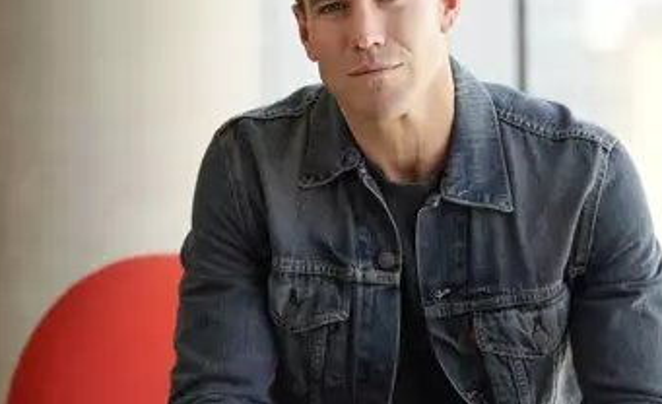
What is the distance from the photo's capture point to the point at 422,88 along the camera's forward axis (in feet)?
7.13

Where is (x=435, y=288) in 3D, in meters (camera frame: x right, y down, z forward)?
(0.12, 0.10, 2.15)

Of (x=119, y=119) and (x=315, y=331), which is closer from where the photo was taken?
(x=315, y=331)

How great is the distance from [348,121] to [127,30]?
4.79 feet

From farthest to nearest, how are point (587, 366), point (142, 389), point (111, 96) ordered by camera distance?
point (111, 96) > point (142, 389) > point (587, 366)

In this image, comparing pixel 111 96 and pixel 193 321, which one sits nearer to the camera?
pixel 193 321

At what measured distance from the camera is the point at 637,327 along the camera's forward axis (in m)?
2.09

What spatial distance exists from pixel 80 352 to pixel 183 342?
486mm

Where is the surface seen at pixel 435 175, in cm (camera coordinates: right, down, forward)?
(12, -3, 221)

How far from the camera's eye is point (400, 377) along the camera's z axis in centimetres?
217

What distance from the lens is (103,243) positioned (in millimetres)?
3626

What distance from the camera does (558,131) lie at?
221 centimetres

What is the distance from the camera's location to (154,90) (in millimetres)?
3625

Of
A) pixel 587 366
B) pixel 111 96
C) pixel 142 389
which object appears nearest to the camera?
pixel 587 366

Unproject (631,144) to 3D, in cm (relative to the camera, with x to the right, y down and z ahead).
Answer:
(69, -13, 433)

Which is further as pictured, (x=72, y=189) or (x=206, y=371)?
(x=72, y=189)

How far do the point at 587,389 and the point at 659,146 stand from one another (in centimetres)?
212

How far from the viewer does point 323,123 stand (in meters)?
2.24

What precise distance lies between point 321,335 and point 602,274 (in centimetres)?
33

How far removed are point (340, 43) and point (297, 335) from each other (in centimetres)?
34

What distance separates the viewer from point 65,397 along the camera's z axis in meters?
2.62

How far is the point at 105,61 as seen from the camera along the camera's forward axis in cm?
360

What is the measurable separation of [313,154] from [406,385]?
30 centimetres
